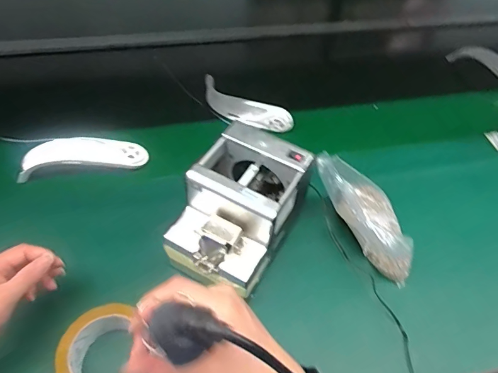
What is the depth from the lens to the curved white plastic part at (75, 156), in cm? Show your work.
Edges: (21, 167), (148, 151)
True span across the line of sight ≈ 21.4 cm
Span in the image = √((148 - 21)² + (167 - 151)²) = 128 px
Focal length ≈ 390 px
Depth = focal length × true span / span in the image = 390 × 21.4 / 128 = 65.2 cm
